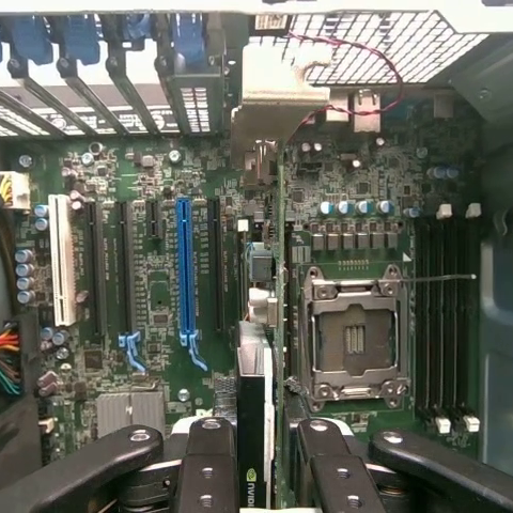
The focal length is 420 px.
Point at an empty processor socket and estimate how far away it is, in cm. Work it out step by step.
Pixel: (351, 337)
Opposite edges: (353, 279), (353, 399)
Span in the image = 399 - 279 = 120 px
Real span ≈ 8.4 cm
Distance from the camera = focal length * real span / span in the image = 420 * 8.4 / 120 = 29.4 cm
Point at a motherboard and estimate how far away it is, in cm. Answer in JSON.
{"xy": [143, 311], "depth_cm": 29.0}
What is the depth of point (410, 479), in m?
0.092
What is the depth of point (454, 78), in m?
0.235
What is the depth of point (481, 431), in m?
0.299
